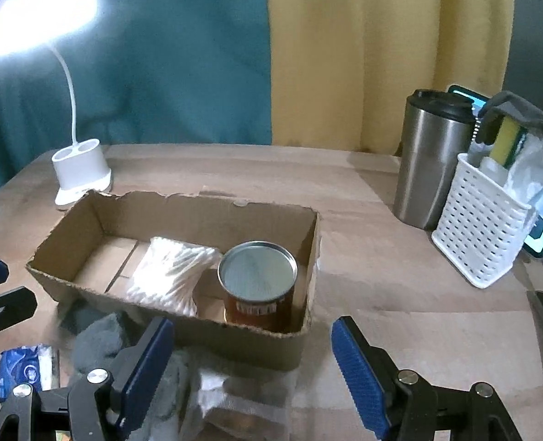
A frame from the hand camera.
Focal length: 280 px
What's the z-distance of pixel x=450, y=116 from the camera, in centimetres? Roughly 23.9 cm
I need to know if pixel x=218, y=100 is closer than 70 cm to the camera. Yes
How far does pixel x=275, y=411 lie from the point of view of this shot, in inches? Roughly 5.6 in
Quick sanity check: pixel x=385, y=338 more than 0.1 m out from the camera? Yes
